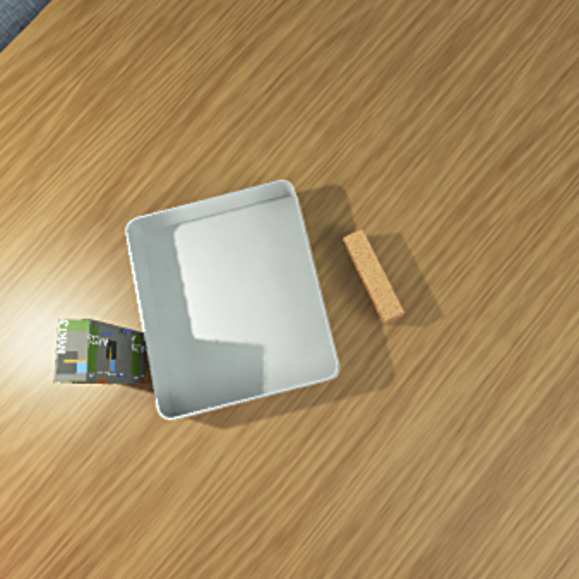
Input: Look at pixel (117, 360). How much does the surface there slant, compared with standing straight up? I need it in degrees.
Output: 0 degrees
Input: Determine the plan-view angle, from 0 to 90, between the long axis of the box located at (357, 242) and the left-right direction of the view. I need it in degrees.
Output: 66 degrees
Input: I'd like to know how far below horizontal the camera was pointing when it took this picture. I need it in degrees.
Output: 76 degrees
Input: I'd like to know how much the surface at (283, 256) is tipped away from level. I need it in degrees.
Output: 0 degrees
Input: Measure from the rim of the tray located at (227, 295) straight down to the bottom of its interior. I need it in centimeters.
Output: 4.5cm
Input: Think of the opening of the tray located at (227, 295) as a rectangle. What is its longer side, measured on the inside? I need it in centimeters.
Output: 22.8cm
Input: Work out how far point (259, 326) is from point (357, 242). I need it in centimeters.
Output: 15.0cm
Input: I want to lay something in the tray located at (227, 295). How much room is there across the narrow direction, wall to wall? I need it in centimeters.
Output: 19.5cm
